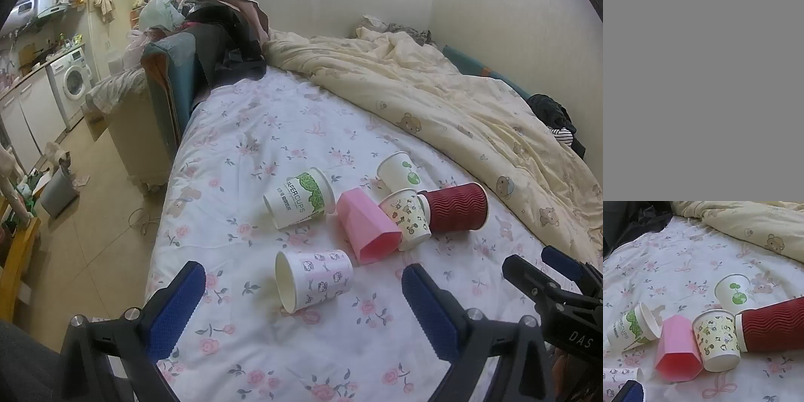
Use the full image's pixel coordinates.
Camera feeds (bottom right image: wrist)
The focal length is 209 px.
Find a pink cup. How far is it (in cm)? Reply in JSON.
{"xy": [678, 353], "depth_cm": 26.8}
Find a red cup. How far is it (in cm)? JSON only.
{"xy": [783, 324], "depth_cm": 28.0}
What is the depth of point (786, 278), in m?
0.42
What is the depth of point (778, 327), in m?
0.28
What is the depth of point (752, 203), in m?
0.64
